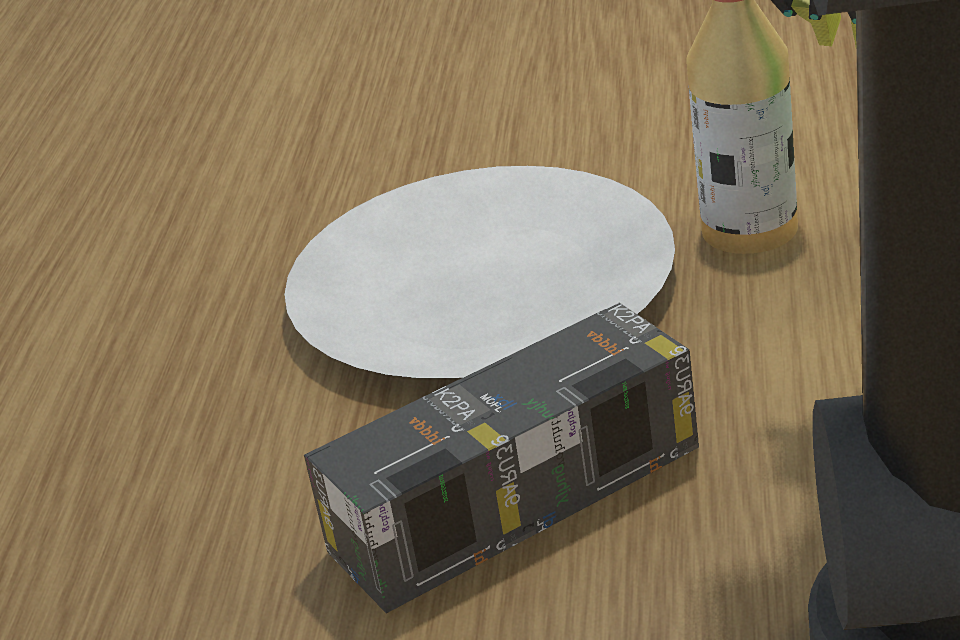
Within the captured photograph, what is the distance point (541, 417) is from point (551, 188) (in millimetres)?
349

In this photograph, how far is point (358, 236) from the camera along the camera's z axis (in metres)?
1.320

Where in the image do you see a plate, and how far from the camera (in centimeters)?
(475, 268), 128.3 centimeters

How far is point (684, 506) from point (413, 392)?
0.686 ft

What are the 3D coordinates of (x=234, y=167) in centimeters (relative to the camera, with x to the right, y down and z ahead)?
(-19.0, -11.8, 146.4)

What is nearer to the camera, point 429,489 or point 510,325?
point 429,489

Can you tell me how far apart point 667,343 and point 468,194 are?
12.85 inches

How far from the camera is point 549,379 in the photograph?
3.436 feet

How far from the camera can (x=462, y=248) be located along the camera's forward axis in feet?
4.289

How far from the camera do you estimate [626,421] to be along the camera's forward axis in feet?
3.444

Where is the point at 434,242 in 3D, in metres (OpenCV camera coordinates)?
(-0.032, -0.054, 1.319)

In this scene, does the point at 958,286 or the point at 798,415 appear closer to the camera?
the point at 958,286

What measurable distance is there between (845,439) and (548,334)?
379mm

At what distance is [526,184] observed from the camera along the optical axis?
1.345 m

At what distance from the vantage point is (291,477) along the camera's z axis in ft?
3.686

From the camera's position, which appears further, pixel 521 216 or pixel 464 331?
pixel 521 216

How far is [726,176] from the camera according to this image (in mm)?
1229

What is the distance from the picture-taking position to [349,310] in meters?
1.252
